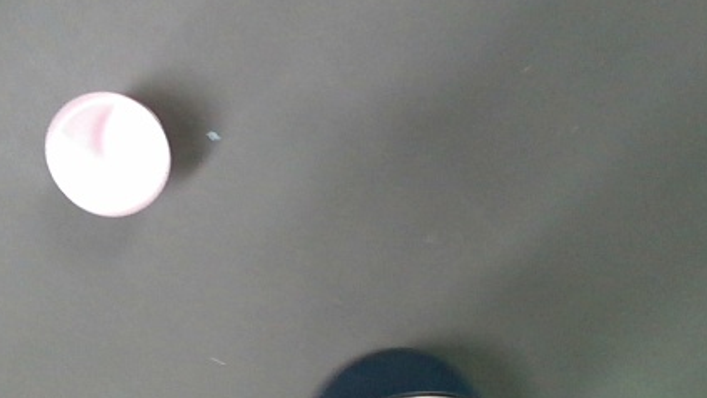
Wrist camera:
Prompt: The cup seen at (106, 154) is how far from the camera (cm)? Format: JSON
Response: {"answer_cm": 42.9}

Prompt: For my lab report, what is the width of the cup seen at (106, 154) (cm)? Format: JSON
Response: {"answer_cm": 7.8}

